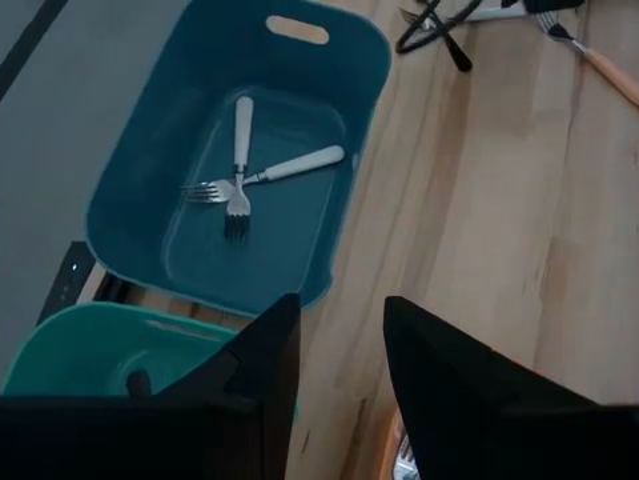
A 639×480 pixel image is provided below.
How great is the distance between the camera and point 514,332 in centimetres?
41.6

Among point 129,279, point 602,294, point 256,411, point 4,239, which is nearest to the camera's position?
point 256,411

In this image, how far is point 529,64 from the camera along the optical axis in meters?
0.519

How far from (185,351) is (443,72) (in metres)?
0.416

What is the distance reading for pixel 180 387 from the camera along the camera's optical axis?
6.0 centimetres

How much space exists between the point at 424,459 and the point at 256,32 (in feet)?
1.403

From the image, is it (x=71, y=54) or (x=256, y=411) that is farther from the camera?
(x=71, y=54)

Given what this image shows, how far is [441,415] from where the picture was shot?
0.074 meters

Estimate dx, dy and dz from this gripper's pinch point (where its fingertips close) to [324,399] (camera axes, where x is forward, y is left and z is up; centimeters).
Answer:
(27.6, 0.4, -12.3)

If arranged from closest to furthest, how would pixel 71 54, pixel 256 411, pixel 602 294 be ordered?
pixel 256 411 < pixel 602 294 < pixel 71 54

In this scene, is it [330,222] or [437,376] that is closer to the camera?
[437,376]

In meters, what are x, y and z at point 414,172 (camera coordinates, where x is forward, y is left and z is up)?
(0.464, -0.102, 0.072)

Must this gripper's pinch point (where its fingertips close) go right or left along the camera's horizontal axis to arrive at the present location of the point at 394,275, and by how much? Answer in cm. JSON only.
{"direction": "right", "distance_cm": 6.6}

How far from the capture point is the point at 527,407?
0.185 ft

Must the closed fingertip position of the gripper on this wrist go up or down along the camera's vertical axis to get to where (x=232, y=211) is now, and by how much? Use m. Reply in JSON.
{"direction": "up", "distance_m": 0.049}

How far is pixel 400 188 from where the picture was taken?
457 millimetres

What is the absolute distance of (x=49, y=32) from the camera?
1506mm

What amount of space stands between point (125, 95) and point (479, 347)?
5.246 ft

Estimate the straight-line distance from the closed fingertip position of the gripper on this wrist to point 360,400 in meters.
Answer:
0.306

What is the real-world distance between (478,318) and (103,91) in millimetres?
1464

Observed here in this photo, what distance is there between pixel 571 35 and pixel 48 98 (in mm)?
1521

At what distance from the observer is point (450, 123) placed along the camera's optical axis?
48.6 cm

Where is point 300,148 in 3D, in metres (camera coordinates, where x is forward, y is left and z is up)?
(0.461, 0.021, 0.097)

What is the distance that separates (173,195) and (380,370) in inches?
10.18

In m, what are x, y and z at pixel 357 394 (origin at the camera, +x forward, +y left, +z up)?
(0.389, -0.034, -0.139)

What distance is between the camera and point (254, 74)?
18.34 inches

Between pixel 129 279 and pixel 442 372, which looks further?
pixel 129 279
